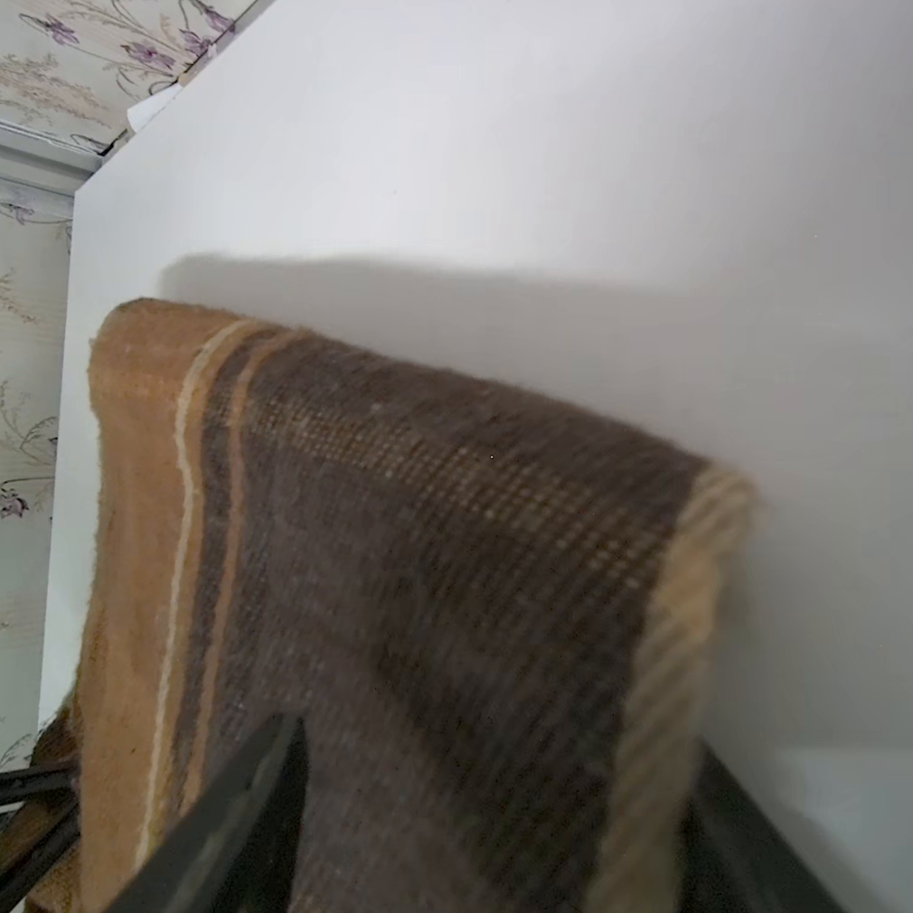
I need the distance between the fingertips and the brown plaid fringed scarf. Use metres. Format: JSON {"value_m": 0.030}
